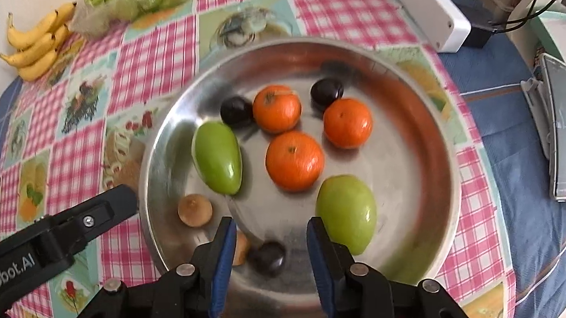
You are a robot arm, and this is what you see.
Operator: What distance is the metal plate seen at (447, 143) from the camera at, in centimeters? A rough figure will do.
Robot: Roughly 14cm.
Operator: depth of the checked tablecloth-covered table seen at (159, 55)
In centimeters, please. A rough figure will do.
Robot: Roughly 25cm.
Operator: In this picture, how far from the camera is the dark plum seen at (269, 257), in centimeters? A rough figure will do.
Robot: Roughly 15cm.
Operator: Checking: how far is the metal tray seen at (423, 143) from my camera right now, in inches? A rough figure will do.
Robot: Roughly 6in.
